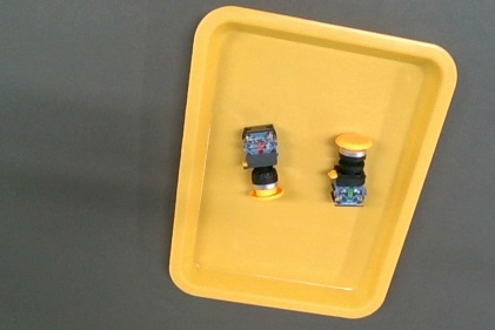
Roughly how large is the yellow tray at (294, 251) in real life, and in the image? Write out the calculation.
Physical span ≈ 33.0 cm
Edge pixels: (278, 307), (331, 25)
Span in pixels = √((331 - 278)² + (307 - 25)²) = 287 px
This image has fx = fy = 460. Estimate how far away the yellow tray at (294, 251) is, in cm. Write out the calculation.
Depth = focal length × physical span / span in pixels = 460 × 33.0 / 287 = 52.9 cm
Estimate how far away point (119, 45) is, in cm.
47.3
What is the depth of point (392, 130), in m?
0.502
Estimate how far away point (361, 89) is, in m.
0.485
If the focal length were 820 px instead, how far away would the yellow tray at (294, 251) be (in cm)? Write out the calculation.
Depth = focal length × physical span / span in pixels = 820 × 33.0 / 287 = 94.3 cm
